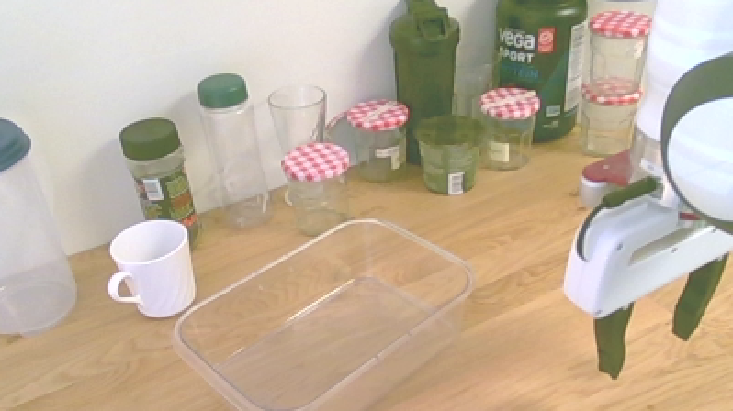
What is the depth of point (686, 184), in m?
0.392
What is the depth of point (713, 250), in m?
0.577
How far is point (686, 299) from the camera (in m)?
0.643
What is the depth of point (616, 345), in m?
0.600
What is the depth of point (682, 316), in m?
0.655
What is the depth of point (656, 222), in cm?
51.8
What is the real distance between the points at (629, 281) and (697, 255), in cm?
7.3
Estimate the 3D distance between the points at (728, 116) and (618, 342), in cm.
27.3
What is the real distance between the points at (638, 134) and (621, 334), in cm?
16.4
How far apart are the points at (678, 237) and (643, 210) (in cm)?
5.0
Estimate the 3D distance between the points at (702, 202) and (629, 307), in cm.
19.6
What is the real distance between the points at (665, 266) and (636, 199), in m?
0.071
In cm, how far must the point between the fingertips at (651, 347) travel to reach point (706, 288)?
6.9
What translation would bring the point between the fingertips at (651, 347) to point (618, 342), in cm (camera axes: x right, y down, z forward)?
-4.7, -1.0, -5.2
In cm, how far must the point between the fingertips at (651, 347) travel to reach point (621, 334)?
7.7
